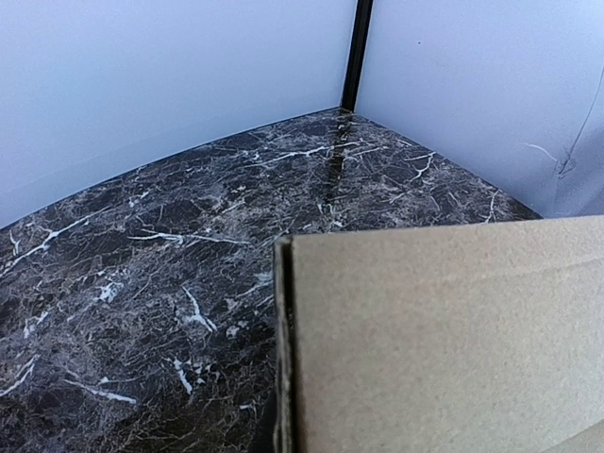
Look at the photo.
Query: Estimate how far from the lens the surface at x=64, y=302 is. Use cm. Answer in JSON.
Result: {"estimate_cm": 31.3}
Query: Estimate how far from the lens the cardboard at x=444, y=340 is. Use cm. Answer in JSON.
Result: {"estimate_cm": 4.9}
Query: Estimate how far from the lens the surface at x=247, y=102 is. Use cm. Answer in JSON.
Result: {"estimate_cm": 66.6}
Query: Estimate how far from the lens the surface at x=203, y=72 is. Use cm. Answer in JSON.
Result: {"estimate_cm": 55.2}
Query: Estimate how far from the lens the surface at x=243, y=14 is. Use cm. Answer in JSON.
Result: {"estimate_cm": 53.3}
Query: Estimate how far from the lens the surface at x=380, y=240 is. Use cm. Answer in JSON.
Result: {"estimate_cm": 6.2}
